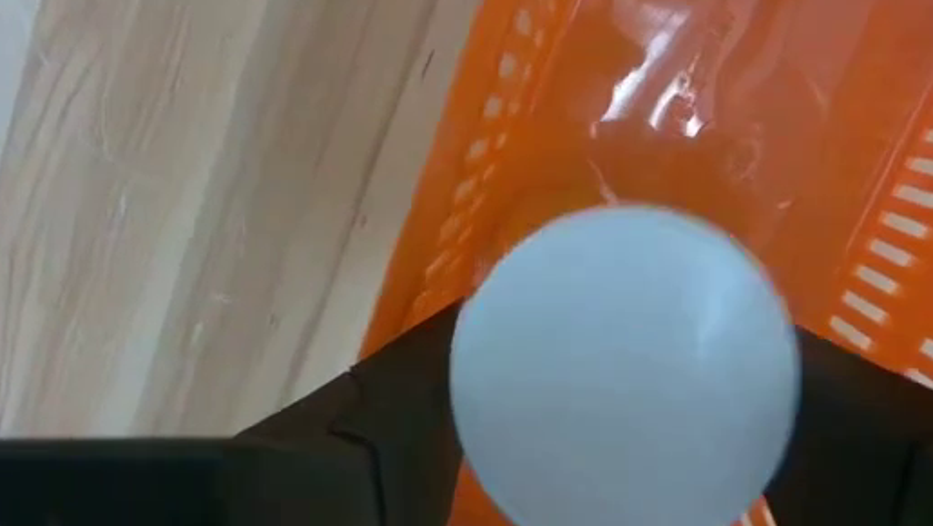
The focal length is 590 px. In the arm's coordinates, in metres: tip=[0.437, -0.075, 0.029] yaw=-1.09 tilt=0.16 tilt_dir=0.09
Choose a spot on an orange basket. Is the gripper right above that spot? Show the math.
Orange basket: pixel (808, 64)
Going straight down, the gripper lands at: (601, 319)
Offset right in the image ~ 0.052 m
Offset up in the image ~ 0.047 m
Image right, in the arm's axes = (cos(yaw), sin(yaw)) = (cos(-1.09), sin(-1.09)) = (0.462, -0.887)
Image up, in the arm's axes = (-sin(yaw), cos(yaw)) = (0.887, 0.462)
Move = offset right * image right + offset up * image up = 0.052 * (0.462, -0.887) + 0.047 * (0.887, 0.462) = (0.066, -0.024) m
New position = tip + move = (0.437, -0.075) + (0.066, -0.024) = (0.503, -0.099) m
Distance to move = sqrt(0.066**2 + (-0.024)**2) = 0.070 m
Lined up (within 0.02 m)? 0.070 >= 0.02, so no
